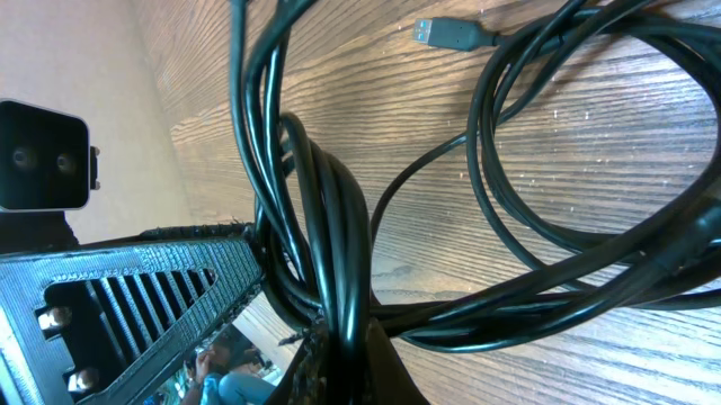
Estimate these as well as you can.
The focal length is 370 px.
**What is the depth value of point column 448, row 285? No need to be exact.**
10 in

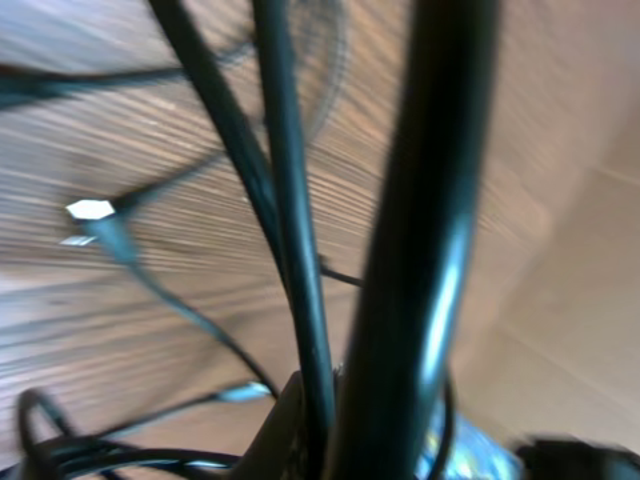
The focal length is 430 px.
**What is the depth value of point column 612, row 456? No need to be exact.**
7 in

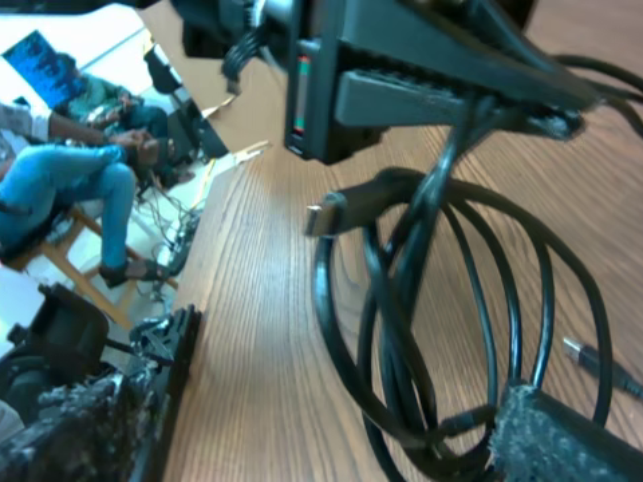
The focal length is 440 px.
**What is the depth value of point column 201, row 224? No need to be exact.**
29 in

